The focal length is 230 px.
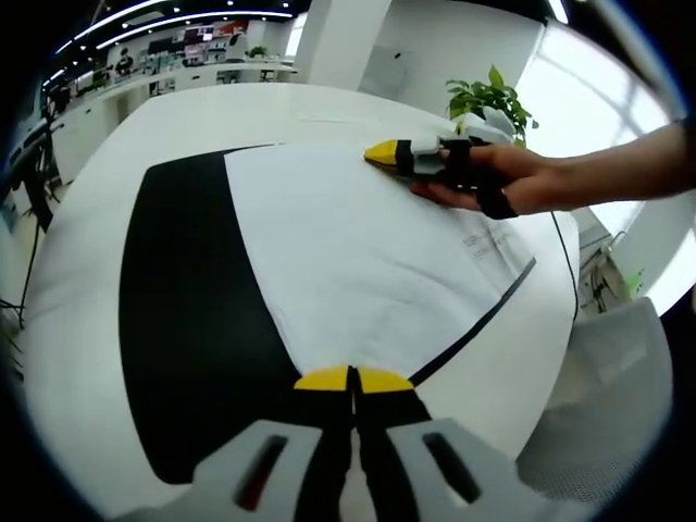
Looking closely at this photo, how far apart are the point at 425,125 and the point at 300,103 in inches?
19.30

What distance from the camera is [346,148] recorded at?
312mm

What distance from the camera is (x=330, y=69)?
79.19 inches

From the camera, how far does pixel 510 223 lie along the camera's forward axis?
0.351 meters

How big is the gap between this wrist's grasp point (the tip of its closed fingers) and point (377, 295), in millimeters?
57

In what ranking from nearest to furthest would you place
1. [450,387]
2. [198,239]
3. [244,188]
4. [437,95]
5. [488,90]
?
[450,387] < [198,239] < [244,188] < [488,90] < [437,95]

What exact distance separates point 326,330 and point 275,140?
0.287 metres

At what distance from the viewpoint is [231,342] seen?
114 mm

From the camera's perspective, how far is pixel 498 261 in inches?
8.93

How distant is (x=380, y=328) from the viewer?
142 mm

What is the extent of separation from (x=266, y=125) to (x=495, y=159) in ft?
1.159

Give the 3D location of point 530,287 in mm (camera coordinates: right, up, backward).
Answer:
(240, -36, -236)

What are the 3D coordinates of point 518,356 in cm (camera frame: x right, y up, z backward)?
(15.8, -9.0, -16.0)

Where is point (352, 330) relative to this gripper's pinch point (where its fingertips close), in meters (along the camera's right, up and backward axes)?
(-0.002, 0.016, -0.022)

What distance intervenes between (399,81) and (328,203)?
3.315 meters

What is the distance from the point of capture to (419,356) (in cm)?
13.5

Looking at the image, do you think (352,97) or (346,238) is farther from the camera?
(352,97)

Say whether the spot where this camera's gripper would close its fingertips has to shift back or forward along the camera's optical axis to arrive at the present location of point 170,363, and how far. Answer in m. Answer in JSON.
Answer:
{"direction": "back", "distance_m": 0.024}

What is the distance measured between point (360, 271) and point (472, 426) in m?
0.145

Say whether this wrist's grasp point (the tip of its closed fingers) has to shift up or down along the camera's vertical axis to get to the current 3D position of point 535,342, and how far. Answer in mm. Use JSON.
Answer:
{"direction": "down", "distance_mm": 29}

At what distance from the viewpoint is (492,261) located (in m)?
0.222

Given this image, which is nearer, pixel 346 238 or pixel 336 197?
pixel 346 238

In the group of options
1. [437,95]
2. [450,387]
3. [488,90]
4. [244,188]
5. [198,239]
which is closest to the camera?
[450,387]

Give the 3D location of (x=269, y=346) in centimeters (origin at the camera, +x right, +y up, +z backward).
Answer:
(-4.7, -4.9, -12.0)

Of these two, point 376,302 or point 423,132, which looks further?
point 423,132

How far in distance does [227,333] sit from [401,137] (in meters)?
0.523

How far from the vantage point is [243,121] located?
0.329 meters
